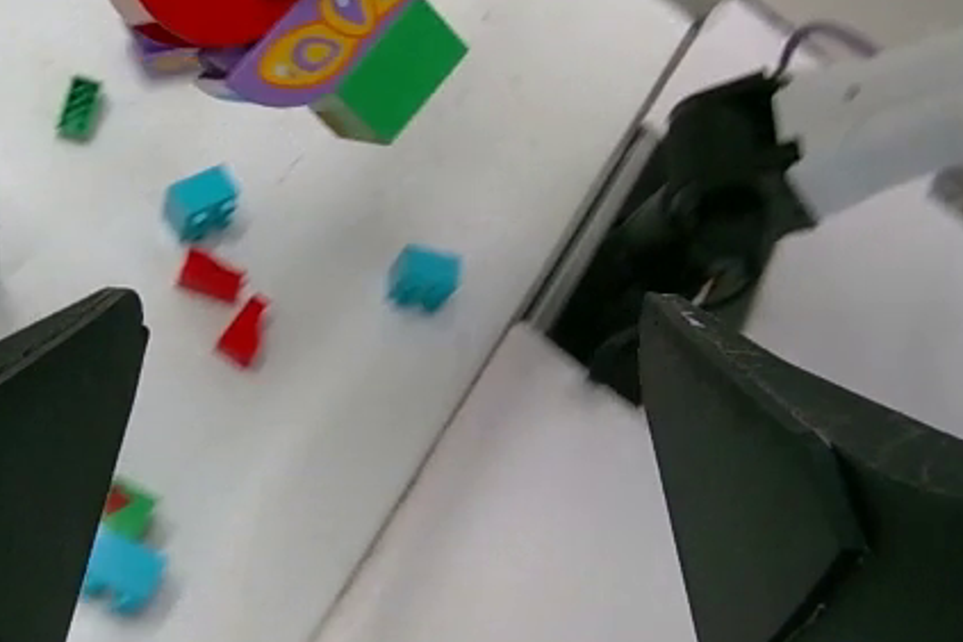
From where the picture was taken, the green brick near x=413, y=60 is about 8in away.
